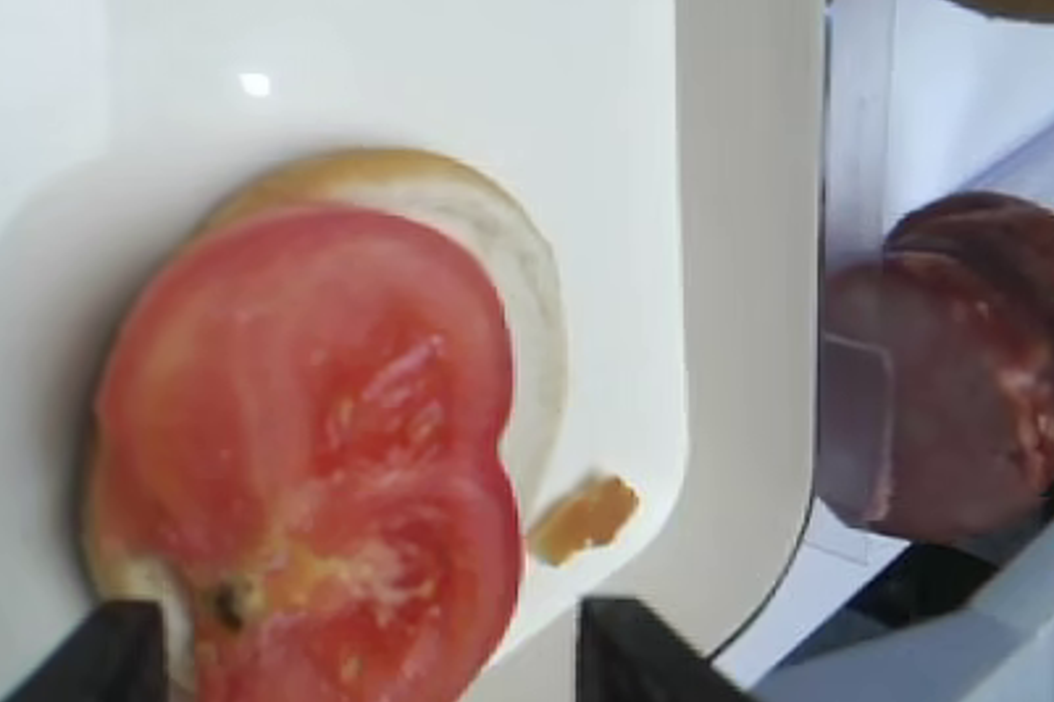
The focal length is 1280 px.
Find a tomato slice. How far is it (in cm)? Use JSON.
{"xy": [311, 498], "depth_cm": 16.2}
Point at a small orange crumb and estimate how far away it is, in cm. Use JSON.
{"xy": [584, 516], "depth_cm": 24.7}
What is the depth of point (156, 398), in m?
0.153
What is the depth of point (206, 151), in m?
0.170
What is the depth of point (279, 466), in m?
0.158
